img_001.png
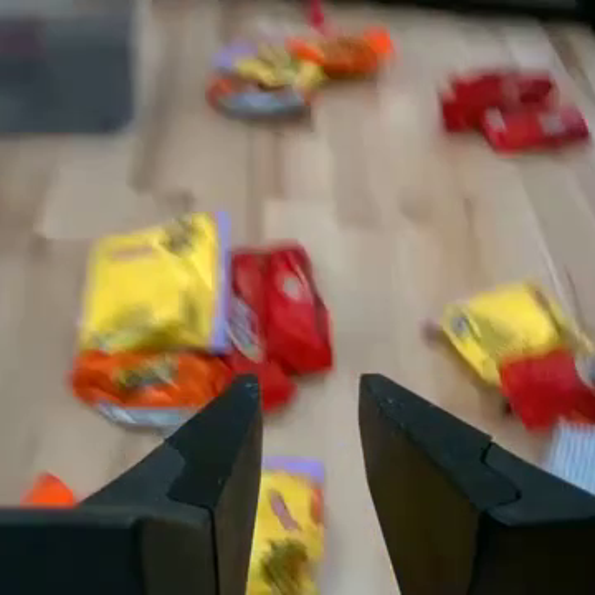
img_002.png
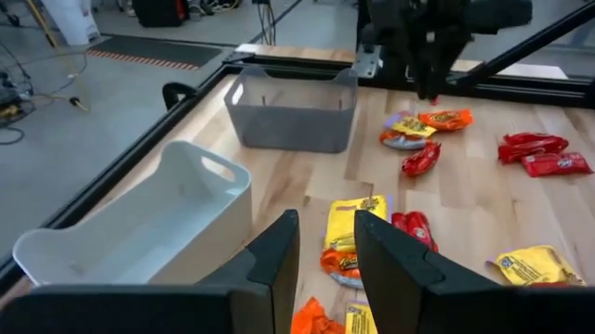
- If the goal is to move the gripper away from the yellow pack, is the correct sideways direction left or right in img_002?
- left
